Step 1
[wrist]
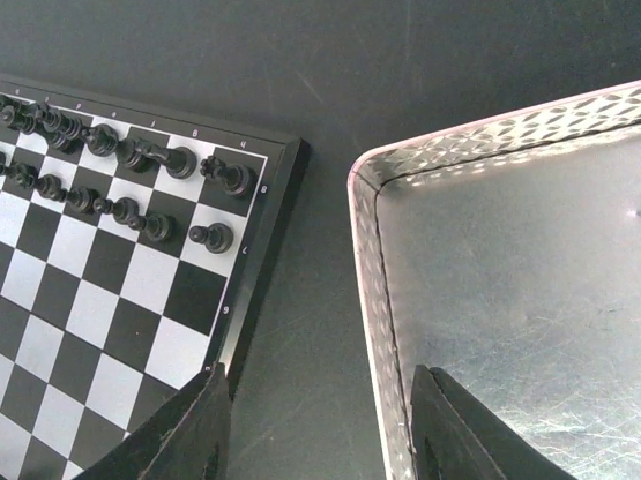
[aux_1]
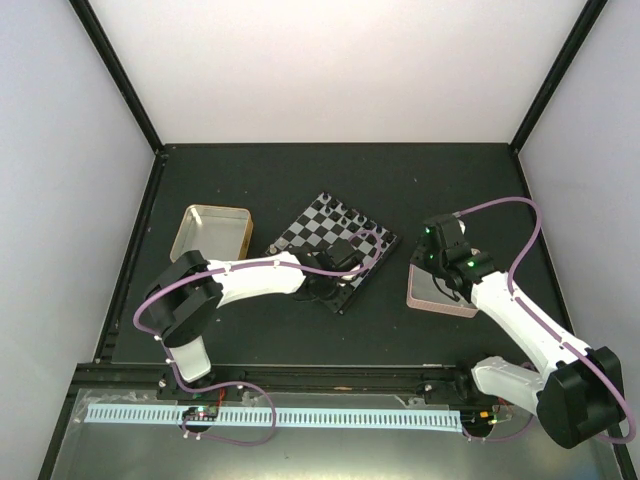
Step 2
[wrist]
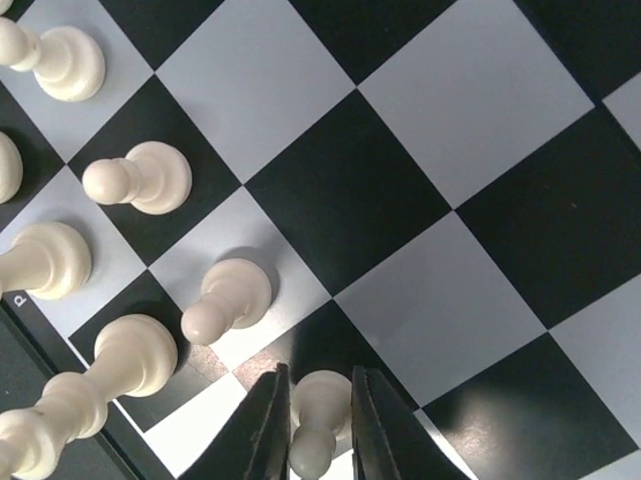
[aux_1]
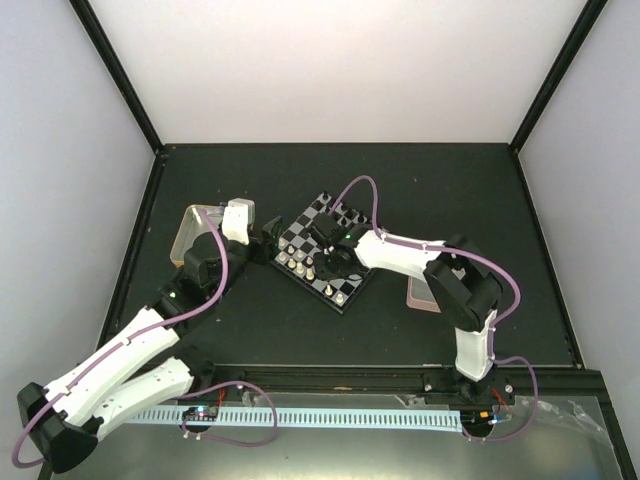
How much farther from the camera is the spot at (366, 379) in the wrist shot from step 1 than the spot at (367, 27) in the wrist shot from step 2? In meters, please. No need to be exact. 0.12
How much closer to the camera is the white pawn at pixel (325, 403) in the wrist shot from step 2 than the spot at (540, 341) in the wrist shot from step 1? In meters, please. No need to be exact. 0.09
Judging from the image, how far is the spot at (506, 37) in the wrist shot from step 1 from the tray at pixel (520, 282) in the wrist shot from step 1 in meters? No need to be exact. 0.11
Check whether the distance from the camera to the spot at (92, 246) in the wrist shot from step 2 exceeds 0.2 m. nope
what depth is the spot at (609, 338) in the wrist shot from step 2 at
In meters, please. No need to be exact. 0.09
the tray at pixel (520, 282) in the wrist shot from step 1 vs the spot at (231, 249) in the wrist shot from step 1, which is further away spot at (231, 249) in the wrist shot from step 1
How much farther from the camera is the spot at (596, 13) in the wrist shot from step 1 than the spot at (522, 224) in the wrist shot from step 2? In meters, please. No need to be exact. 0.11
